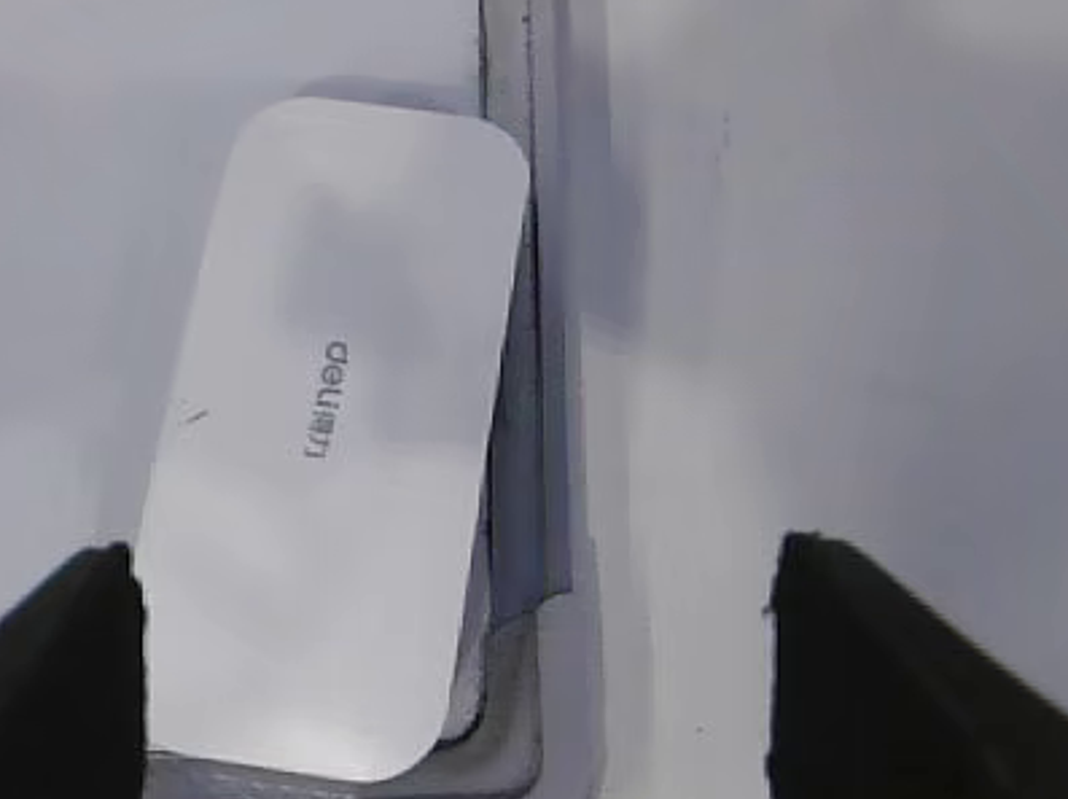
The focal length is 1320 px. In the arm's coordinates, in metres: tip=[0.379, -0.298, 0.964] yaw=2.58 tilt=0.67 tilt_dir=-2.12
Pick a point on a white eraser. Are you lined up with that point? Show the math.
White eraser: at (324, 450)
Going straight down, the gripper lands at: (448, 649)
Gap right in the image ≈ -0.022 m
Gap up in the image ≈ 0.036 m
Image right, in the arm's axes = (cos(yaw), sin(yaw)) = (cos(2.58), sin(2.58)) = (-0.846, 0.533)
Image up, in the arm's axes = (-sin(yaw), cos(yaw)) = (-0.533, -0.846)
Move = gap right * image right + gap up * image up = -0.022 * (-0.846, 0.533) + 0.036 * (-0.533, -0.846) = (-0.001, -0.042) m
Goal = tip + move = (0.379, -0.298) + (-0.001, -0.042) = (0.378, -0.340) m
Distance to move = sqrt((-0.001)^2 + (-0.042)^2) = 0.042 m
Lined up (within 0.02 m)? 0.042 >= 0.02, so no
